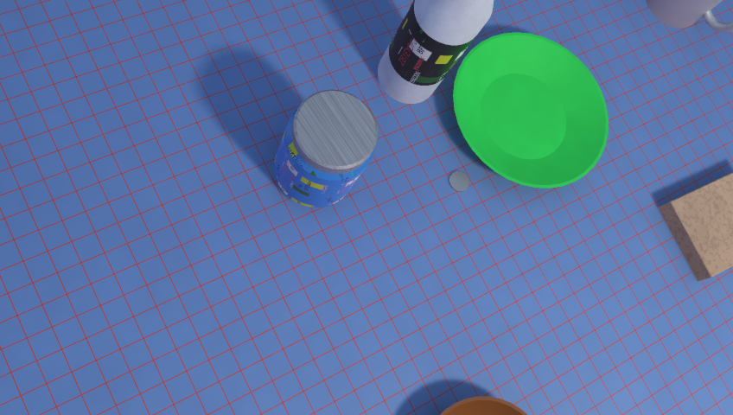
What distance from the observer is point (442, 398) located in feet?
2.070

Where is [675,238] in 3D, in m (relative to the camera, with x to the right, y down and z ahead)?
(0.310, 0.031, 0.735)

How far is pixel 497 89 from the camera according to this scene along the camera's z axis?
73.1cm

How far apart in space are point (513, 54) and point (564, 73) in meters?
0.056

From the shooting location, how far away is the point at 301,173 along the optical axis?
58.4cm

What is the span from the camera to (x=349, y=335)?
2.057 feet

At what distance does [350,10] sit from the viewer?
72.0cm

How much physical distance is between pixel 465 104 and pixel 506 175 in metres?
0.080

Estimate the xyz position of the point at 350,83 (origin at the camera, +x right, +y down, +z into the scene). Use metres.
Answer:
(-0.015, -0.118, 0.697)

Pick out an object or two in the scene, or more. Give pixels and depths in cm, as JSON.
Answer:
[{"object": "plate", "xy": [531, 110], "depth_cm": 73.4}, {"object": "coin", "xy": [459, 181], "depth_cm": 69.3}]

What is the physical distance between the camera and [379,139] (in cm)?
68.7

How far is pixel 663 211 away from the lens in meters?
0.736

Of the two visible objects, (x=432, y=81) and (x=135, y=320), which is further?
(x=432, y=81)

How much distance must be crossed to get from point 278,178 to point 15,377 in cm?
25.7

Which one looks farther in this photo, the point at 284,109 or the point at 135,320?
the point at 284,109

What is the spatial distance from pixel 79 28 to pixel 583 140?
484mm

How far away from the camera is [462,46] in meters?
0.608

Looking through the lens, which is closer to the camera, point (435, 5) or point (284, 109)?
point (435, 5)
